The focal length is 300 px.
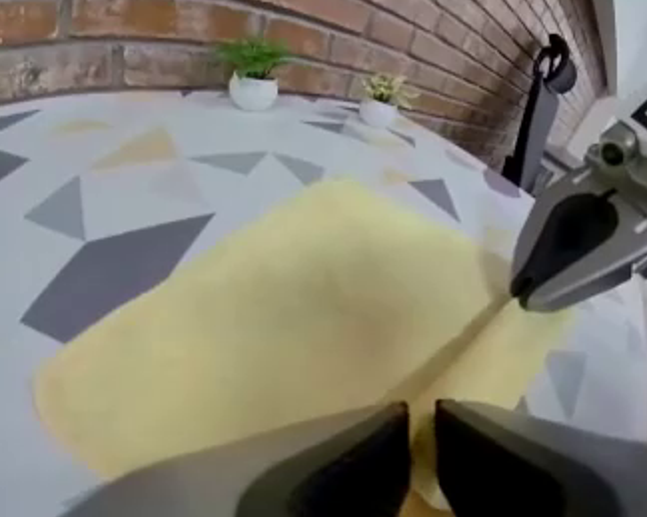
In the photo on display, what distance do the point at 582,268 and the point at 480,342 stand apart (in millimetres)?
82

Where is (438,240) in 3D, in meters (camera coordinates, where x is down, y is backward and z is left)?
(-0.016, -0.250, -0.100)

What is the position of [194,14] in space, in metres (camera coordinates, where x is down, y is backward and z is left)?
(-0.292, -0.315, 0.176)

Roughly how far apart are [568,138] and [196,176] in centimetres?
261.5

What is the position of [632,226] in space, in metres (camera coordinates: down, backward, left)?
(-0.021, -0.121, -0.186)

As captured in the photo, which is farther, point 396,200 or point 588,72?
point 588,72

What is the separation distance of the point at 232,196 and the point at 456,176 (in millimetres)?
315

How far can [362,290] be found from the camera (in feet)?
0.612

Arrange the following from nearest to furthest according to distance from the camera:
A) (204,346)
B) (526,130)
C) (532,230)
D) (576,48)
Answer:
(204,346)
(532,230)
(526,130)
(576,48)

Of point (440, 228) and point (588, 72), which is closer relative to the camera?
point (440, 228)

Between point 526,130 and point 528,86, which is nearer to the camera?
point 526,130

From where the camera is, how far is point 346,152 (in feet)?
1.150

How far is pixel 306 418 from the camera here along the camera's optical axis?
0.124m

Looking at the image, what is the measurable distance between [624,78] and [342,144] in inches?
103.22

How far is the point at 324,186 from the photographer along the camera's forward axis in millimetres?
274

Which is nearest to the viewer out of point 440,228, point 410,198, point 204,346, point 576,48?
point 204,346

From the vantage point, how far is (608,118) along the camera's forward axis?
1.563 m

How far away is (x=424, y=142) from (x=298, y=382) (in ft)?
1.534

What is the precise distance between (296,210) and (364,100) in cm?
31.4

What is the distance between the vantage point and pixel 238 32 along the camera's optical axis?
359mm

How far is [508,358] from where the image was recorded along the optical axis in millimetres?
154

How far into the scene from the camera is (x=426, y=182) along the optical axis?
34.5 centimetres

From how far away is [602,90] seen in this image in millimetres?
1499
